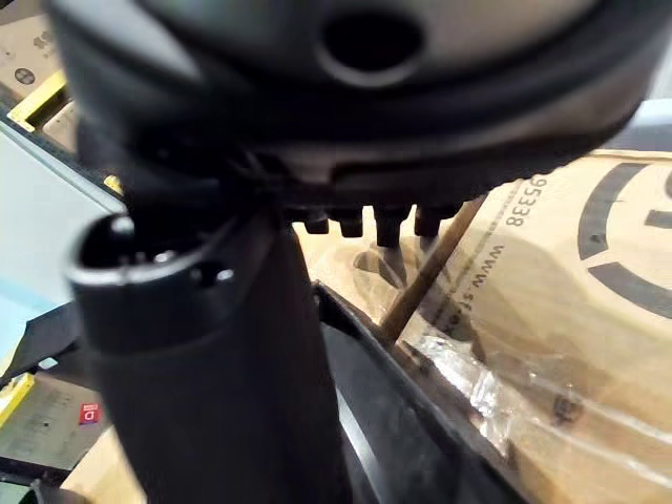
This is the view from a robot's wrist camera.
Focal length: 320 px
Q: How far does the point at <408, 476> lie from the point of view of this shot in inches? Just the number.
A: 3.6
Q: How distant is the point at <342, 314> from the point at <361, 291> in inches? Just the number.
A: 2.3
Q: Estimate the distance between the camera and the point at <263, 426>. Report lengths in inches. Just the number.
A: 2.4
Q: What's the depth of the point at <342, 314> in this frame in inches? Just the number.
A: 4.9
